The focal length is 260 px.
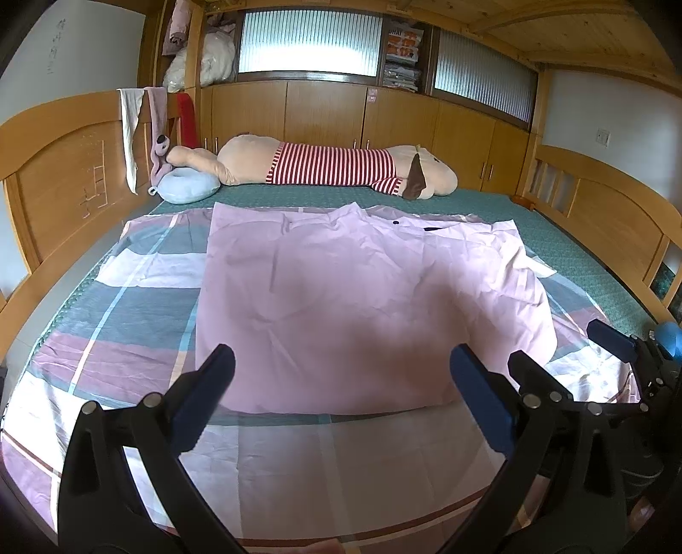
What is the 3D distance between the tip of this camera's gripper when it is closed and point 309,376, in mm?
146

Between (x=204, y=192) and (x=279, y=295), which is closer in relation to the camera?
(x=279, y=295)

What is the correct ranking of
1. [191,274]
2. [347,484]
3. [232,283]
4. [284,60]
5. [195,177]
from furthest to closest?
[284,60] > [195,177] > [191,274] > [232,283] > [347,484]

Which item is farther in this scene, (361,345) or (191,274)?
(191,274)

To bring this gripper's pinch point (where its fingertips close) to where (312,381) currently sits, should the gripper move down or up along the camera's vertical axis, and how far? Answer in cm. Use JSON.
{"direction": "down", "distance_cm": 7.6}

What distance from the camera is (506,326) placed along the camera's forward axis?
0.998 feet

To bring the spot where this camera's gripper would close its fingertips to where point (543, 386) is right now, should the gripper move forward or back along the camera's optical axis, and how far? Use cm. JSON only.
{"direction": "back", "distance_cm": 4.2}

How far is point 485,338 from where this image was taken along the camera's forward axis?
0.950ft

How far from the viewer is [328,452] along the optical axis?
24.4cm

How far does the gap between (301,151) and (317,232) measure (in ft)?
2.619

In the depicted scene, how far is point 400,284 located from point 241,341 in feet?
0.658

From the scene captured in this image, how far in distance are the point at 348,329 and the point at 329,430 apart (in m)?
0.127

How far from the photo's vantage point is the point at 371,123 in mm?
1128

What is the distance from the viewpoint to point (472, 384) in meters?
0.087

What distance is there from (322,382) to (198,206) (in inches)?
31.41

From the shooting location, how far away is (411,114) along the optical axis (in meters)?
1.108

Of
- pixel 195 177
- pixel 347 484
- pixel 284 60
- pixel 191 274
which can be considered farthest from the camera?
pixel 284 60

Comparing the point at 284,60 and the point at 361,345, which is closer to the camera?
the point at 361,345

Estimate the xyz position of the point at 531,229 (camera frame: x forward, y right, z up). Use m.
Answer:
(0.934, 0.846, 0.192)

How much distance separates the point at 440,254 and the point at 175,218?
2.432ft

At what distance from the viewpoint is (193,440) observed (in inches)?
2.48

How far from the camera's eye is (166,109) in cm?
69.4

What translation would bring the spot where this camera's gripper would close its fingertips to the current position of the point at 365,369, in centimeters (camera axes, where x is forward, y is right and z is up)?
(12.9, 2.6, -6.5)

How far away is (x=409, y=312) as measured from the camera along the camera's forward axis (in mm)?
299

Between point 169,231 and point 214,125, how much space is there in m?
0.757

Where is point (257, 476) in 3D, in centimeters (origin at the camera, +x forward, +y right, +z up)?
(20.8, -9.0, -21.8)

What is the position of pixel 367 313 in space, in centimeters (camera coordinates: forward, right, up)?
(29.0, 2.9, -4.5)
